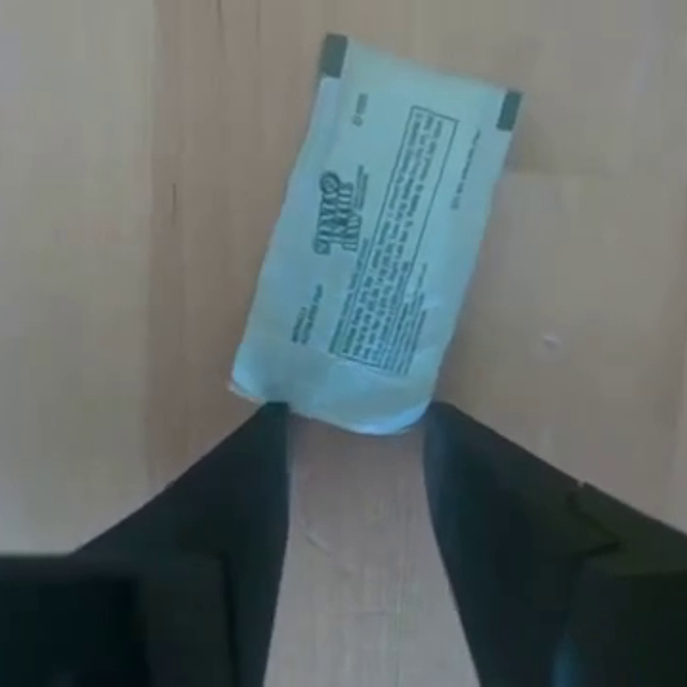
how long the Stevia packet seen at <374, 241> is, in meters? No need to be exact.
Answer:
roughly 0.06 meters
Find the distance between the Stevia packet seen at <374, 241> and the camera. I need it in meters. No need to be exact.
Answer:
roughly 0.10 meters
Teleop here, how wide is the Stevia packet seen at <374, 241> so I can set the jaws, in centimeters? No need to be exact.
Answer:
roughly 3 centimeters
